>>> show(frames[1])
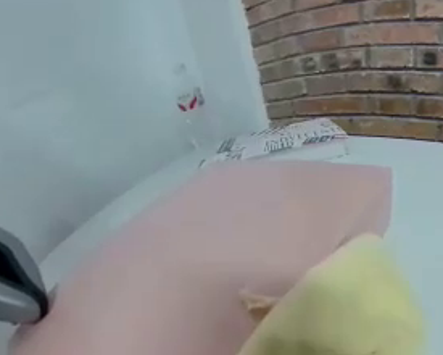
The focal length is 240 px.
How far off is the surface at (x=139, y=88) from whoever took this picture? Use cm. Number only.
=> 72.1
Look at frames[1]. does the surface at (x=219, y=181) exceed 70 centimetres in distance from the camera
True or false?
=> False
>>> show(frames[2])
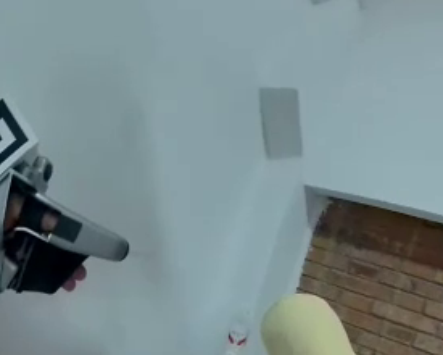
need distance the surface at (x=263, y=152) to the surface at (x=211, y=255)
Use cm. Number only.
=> 38.6
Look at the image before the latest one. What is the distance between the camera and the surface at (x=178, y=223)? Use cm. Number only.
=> 23.3
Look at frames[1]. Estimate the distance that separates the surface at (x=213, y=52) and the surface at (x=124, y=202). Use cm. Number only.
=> 46.2
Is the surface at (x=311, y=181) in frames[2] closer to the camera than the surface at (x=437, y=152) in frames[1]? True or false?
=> False
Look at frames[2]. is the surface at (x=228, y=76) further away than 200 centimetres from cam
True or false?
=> False
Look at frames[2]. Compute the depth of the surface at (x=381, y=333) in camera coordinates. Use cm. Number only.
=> 55.0
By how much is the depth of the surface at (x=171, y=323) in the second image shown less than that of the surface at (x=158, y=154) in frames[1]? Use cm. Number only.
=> 11.6
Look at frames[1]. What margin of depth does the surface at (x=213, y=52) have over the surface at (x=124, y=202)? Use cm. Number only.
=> 15.7
